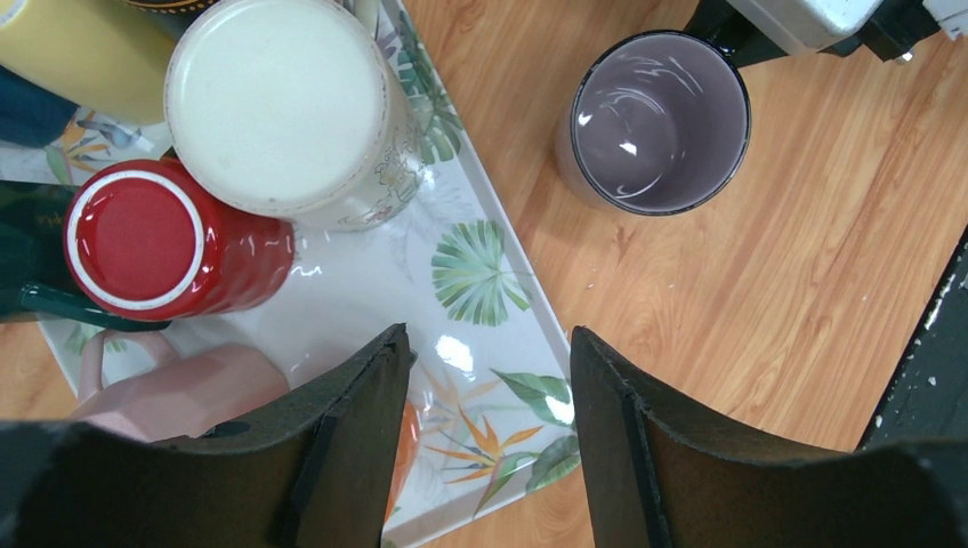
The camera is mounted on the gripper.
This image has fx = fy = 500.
<question>Suppose the image is rotated so its right edge becomes the top edge. Would the green mug seen at (x=38, y=288) be below or above the pink mug seen at (x=203, y=388)?</question>
<answer>Below</answer>
<question>Suppose someone exchanges the positions of the green mug seen at (x=38, y=288) and the pink mug seen at (x=203, y=388); where would the green mug seen at (x=38, y=288) sit relative to the pink mug seen at (x=203, y=388) in the photo, right or left?</question>
<answer>Right</answer>
<question>Using screen coordinates where y increases downward, is the dy needed to move a cursor from the pink mug seen at (x=203, y=388) to the green mug seen at (x=38, y=288) positive or negative?</question>
<answer>Negative</answer>
<question>If this photo were turned upside down, which would then appear lower in it: the red mug seen at (x=176, y=256) or the pink mug seen at (x=203, y=388)?</question>
<answer>The red mug</answer>
